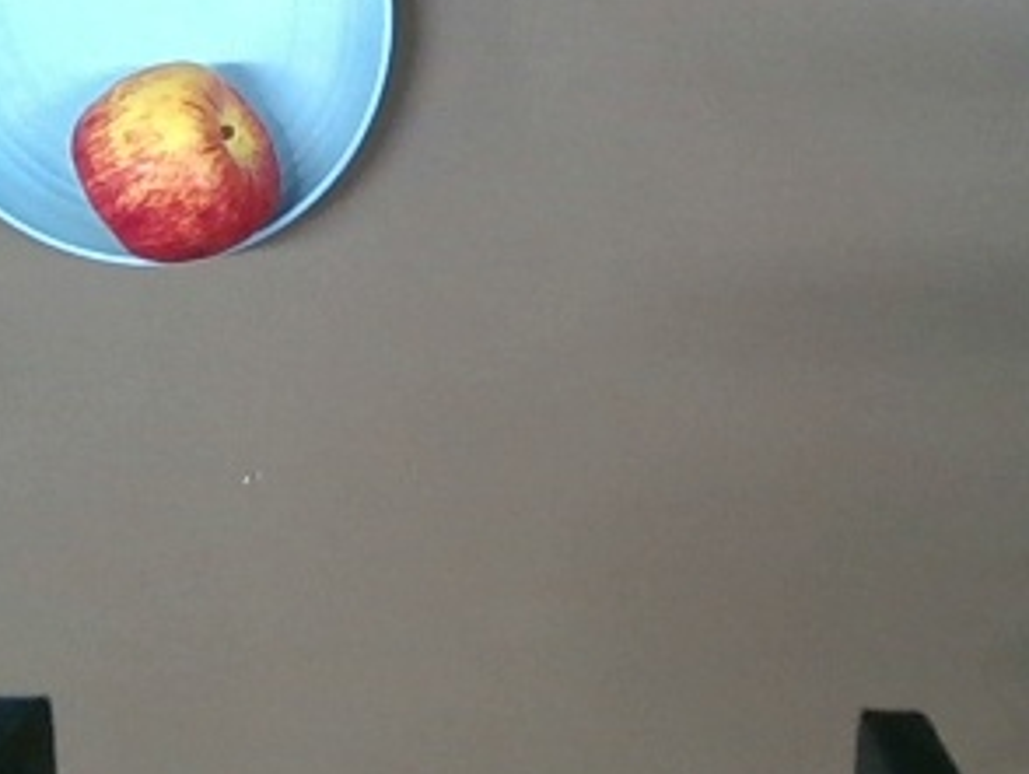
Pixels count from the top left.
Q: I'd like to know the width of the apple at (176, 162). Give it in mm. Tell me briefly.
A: The true width of the apple at (176, 162) is 69 mm.
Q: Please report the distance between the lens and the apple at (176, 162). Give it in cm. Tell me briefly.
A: From where the picture was taken, the apple at (176, 162) is about 48.1 cm away.
